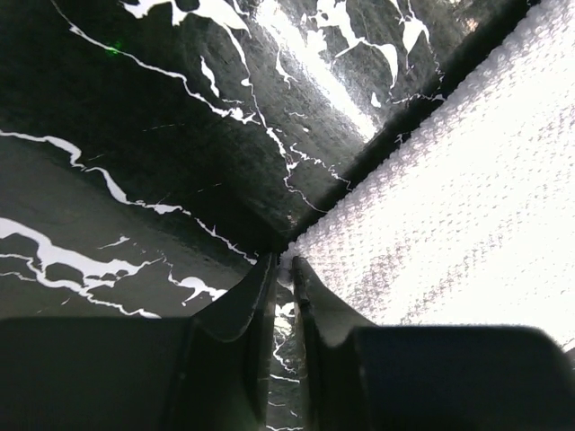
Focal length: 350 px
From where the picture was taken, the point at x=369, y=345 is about 4 cm away.
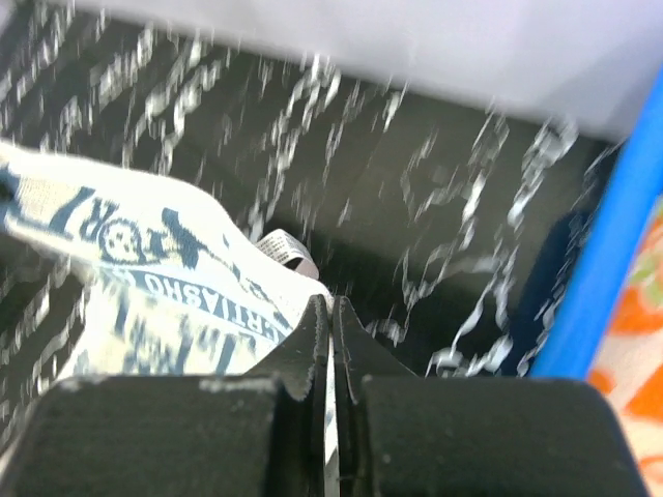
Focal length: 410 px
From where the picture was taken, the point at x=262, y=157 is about 38 cm away.
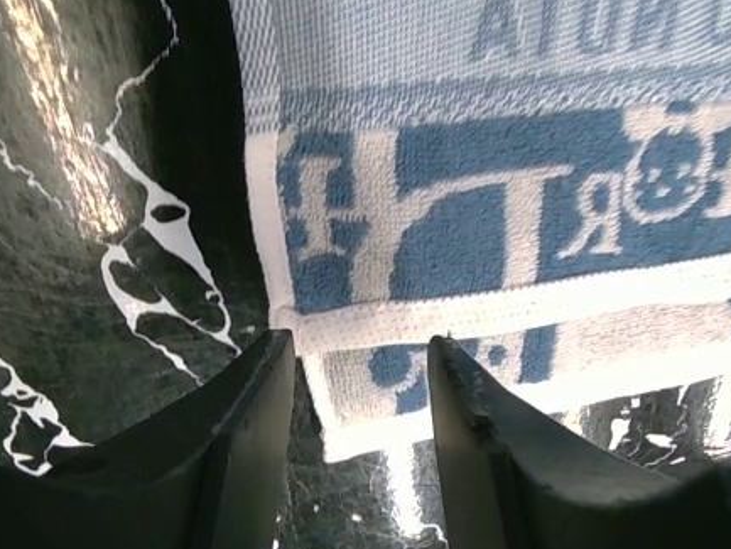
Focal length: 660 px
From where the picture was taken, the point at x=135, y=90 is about 13 cm away.
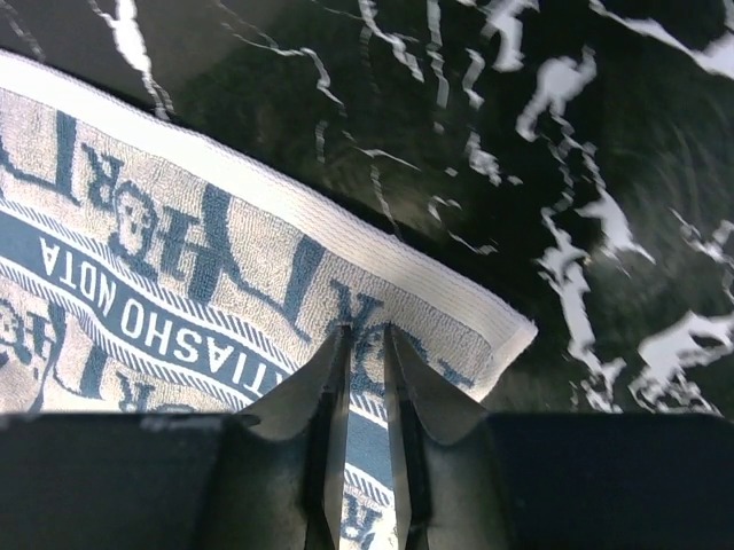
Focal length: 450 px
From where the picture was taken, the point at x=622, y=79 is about 11 cm away.
